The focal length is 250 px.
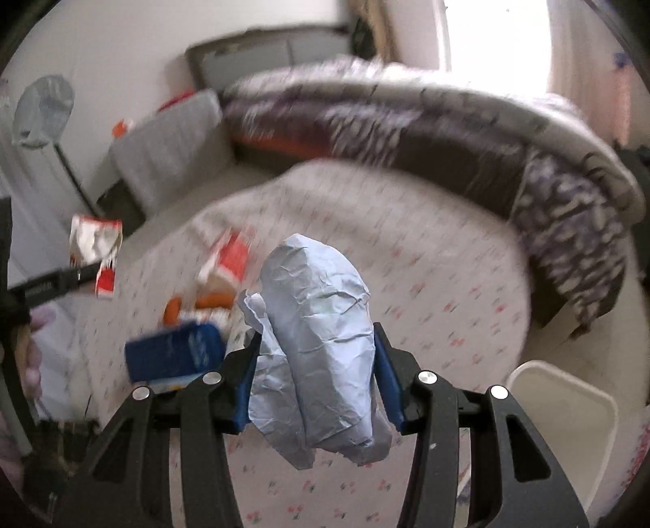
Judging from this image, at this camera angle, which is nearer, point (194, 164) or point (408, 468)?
point (408, 468)

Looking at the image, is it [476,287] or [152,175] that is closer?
[476,287]

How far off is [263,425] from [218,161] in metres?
1.489

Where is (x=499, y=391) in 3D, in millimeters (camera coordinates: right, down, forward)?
(60, 41, 60)

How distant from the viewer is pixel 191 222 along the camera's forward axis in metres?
0.483

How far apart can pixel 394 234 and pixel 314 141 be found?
1.617 ft

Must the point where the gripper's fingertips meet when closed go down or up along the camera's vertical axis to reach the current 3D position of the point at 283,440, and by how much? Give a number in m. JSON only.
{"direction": "down", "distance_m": 0.030}

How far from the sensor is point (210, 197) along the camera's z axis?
116.2 centimetres

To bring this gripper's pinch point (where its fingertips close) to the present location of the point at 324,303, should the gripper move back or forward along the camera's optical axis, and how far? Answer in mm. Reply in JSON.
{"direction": "back", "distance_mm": 27}

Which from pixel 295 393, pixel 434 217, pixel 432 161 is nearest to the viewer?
pixel 295 393

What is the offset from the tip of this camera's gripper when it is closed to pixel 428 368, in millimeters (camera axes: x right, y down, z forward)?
(106, 60, 88)

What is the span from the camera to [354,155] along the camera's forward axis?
1.932ft

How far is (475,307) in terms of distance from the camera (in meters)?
0.246

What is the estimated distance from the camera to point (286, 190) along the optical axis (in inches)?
18.76

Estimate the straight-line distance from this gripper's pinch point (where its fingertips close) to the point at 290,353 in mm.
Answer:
38

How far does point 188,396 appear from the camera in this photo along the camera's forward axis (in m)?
0.063

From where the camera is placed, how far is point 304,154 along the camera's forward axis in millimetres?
755

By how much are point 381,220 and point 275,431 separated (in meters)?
0.331

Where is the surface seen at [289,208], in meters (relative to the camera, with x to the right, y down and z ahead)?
(-0.054, -0.108, 0.437)

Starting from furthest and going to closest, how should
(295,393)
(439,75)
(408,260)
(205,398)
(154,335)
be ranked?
(439,75) → (408,260) → (154,335) → (295,393) → (205,398)

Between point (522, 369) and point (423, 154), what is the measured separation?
0.418m

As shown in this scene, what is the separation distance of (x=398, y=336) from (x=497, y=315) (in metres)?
0.124

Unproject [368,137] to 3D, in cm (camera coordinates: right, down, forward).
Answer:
(11.5, -31.3, 52.5)

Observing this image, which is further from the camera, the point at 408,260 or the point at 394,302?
the point at 408,260

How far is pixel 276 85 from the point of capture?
1.046 m

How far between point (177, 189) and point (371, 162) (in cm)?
114.5

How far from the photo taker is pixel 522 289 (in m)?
0.252
